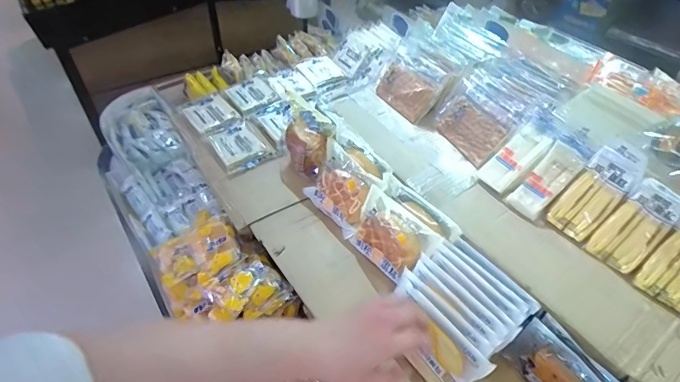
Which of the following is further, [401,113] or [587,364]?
[401,113]

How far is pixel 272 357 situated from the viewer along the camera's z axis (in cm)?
41.6

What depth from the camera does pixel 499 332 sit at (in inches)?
19.54

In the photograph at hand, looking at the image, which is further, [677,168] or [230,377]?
[677,168]

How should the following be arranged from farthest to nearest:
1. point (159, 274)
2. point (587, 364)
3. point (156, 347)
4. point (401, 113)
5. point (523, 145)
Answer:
point (401, 113) → point (159, 274) → point (523, 145) → point (587, 364) → point (156, 347)

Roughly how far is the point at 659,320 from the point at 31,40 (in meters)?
2.189

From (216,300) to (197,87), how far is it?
0.791 m

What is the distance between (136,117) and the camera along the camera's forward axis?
1.121m

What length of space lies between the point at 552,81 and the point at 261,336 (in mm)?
671

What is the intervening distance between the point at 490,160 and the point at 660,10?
166.5 centimetres

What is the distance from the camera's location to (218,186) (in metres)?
0.800

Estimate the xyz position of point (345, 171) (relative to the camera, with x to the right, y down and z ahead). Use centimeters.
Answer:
(1.0, -3.4, 69.7)

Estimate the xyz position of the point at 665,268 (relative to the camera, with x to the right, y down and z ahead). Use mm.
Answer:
(427, 102, 522)

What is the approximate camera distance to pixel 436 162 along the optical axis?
2.326ft

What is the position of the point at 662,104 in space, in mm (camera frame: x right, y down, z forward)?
(579, -155, 712)

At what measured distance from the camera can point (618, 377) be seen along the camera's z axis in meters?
0.467

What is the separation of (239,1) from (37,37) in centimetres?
95.4

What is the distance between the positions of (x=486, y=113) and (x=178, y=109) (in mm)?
670

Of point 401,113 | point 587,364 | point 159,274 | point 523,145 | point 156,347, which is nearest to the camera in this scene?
point 156,347

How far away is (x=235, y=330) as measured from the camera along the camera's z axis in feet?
1.338

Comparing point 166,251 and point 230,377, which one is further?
point 166,251

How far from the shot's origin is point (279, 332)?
0.420m

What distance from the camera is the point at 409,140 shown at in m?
0.760
